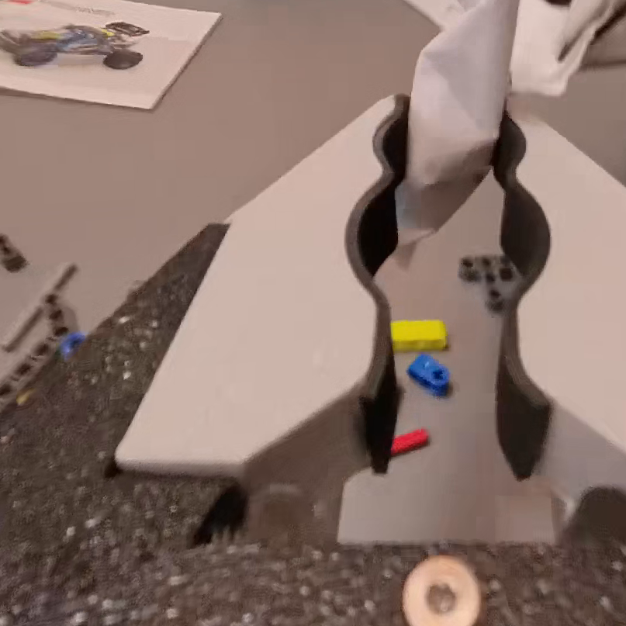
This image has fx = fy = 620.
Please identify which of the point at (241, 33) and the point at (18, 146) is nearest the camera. point at (18, 146)
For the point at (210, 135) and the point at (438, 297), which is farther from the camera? point at (210, 135)
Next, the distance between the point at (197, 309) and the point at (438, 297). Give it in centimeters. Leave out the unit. 17.7
